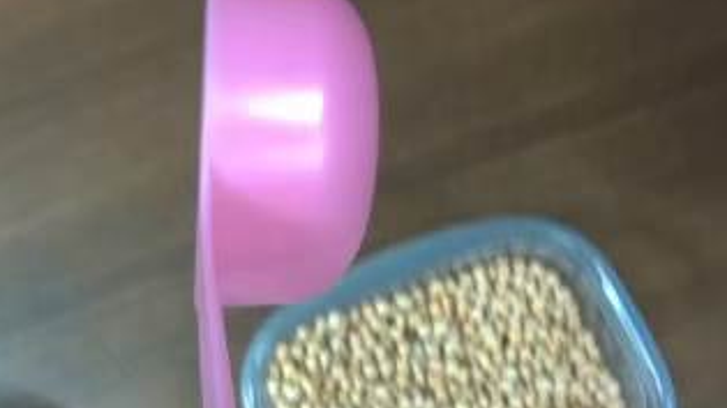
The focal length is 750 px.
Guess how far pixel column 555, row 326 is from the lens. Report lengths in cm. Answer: 33.8
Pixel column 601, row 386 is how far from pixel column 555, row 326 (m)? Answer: 0.030
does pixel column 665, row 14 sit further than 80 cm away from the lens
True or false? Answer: false
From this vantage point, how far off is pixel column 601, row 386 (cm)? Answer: 32.8
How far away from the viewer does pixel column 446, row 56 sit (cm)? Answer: 41.9
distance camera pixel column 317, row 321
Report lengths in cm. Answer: 32.2
